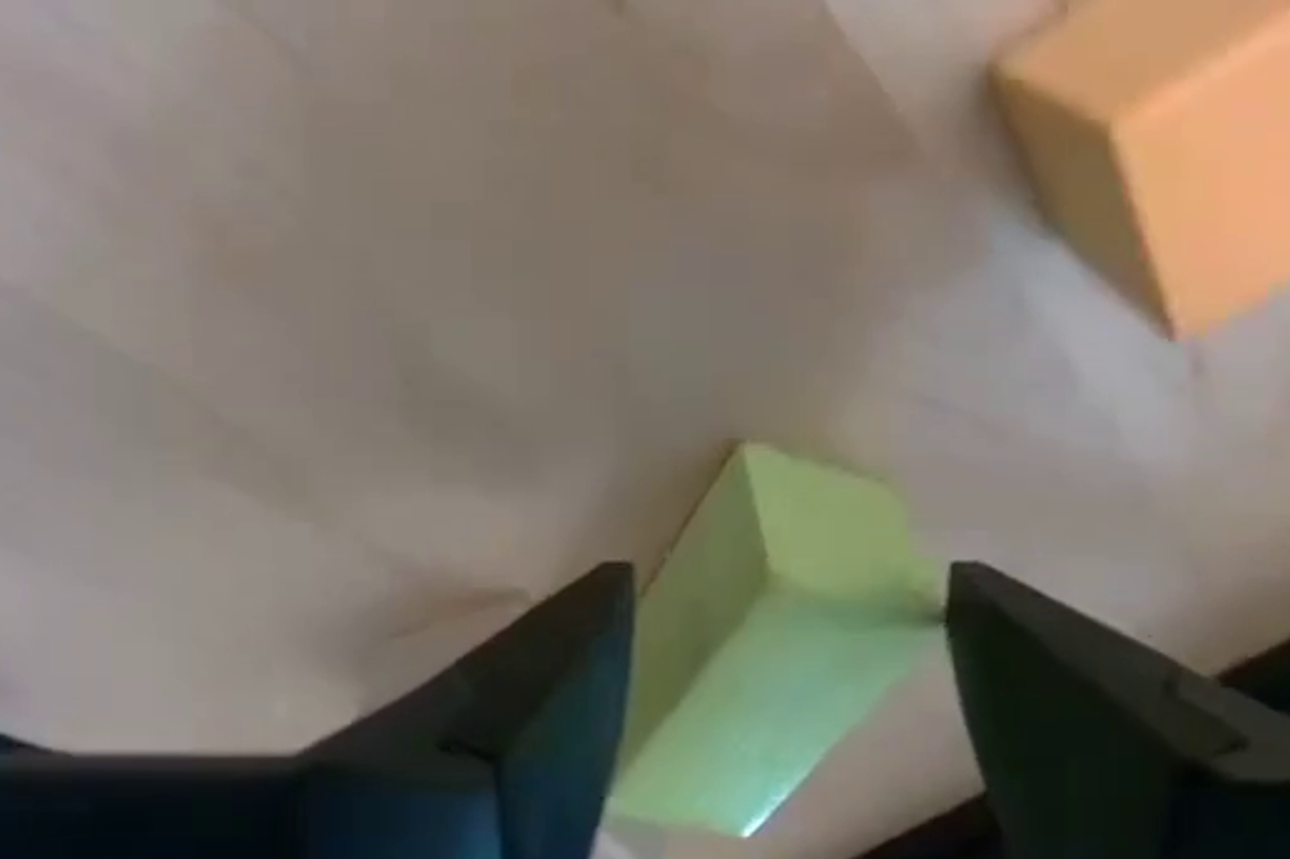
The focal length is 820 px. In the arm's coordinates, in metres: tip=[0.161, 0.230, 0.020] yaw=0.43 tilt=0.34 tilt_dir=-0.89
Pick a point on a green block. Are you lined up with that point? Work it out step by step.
Green block: pixel (770, 651)
Spot straight below the gripper: (791, 590)
Offset right in the image ≈ -0.003 m
Offset up in the image ≈ -0.005 m
Image right, in the arm's axes = (cos(yaw), sin(yaw)) = (cos(0.43), sin(0.43)) = (0.909, 0.417)
Image up, in the arm's axes = (-sin(yaw), cos(yaw)) = (-0.417, 0.909)
Move = offset right × image right + offset up × image up = -0.003 × (0.909, 0.417) + (-0.005) × (-0.417, 0.909) = (-0.001, -0.006) m
Goal = tip + move = (0.161, 0.230) + (-0.001, -0.006) = (0.160, 0.224) m
Length of the move = √((-0.001)² + (-0.006)²) = 0.006 m
Lined up (within 0.02 m)? 0.006 < 0.02, so yes
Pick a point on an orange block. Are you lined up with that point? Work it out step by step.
Orange block: pixel (1231, 138)
Spot straight below the gripper: (791, 590)
Offset right in the image ≈ 0.038 m
Offset up in the image ≈ 0.059 m
Image right, in the arm's axes = (cos(yaw), sin(yaw)) = (cos(0.43), sin(0.43)) = (0.909, 0.417)
Image up, in the arm's axes = (-sin(yaw), cos(yaw)) = (-0.417, 0.909)
Move = offset right × image right + offset up × image up = 0.038 × (0.909, 0.417) + 0.059 × (-0.417, 0.909) = (0.010, 0.069) m
Goal = tip + move = (0.161, 0.230) + (0.010, 0.069) = (0.171, 0.299) m
Length of the move = √(0.010² + 0.069²) = 0.070 m
Lined up (within 0.02 m)? 0.070 ≥ 0.02, so no
